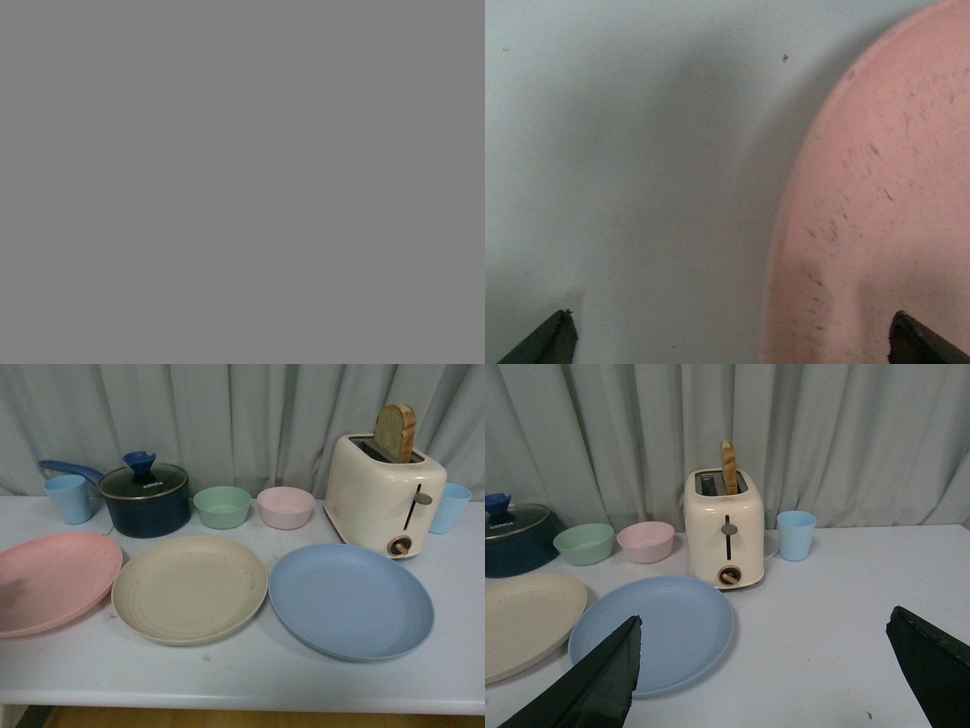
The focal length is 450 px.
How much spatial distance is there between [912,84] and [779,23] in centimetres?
4.5

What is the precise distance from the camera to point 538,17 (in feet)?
0.41

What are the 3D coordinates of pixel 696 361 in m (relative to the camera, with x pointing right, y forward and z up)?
(-0.007, 0.104, -0.043)

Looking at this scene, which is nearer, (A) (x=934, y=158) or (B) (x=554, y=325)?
(B) (x=554, y=325)

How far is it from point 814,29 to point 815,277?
0.275 ft

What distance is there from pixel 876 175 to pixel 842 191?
0.049 feet

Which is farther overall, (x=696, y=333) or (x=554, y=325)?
(x=696, y=333)

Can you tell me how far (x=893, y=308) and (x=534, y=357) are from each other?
0.301 ft

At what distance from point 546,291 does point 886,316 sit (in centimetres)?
8.8

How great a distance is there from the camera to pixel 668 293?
0.356 feet

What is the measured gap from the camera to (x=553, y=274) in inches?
4.03

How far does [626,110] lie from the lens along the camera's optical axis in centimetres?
12.4

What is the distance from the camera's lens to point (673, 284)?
0.11 meters

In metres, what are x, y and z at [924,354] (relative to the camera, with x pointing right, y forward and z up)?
(0.038, 0.088, -0.034)

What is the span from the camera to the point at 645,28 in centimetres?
13.5

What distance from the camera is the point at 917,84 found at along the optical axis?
13.6 centimetres

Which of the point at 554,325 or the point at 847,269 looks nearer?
the point at 554,325

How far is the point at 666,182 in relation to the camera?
0.12 metres

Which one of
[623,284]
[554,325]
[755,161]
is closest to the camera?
[554,325]

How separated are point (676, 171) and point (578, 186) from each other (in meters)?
0.03

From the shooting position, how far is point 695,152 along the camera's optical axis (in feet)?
0.41

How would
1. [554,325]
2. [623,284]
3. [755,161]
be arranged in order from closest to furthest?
1. [554,325]
2. [623,284]
3. [755,161]

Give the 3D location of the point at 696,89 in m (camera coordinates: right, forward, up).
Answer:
(-0.009, 0.132, 0.027)
